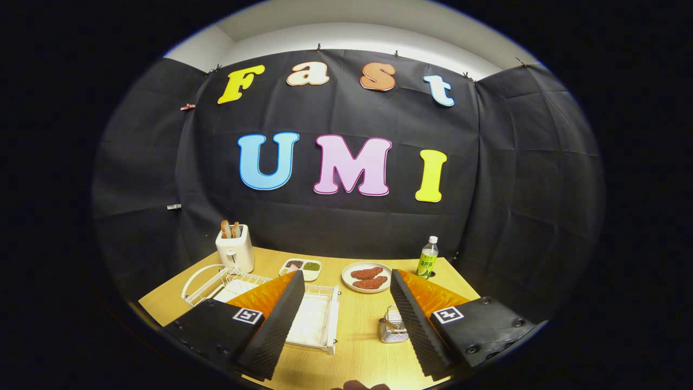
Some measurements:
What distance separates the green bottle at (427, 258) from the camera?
approx. 54.7 centimetres
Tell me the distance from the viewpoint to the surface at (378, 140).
approx. 76.5 centimetres
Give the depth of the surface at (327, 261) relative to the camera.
approx. 73.2 centimetres
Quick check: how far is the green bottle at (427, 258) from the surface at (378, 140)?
approx. 60.6 centimetres
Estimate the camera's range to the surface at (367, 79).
approx. 72.8 centimetres
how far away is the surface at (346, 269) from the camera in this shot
approx. 63.6 centimetres
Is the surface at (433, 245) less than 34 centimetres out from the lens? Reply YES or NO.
NO
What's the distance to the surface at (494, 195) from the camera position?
approx. 77.5 centimetres
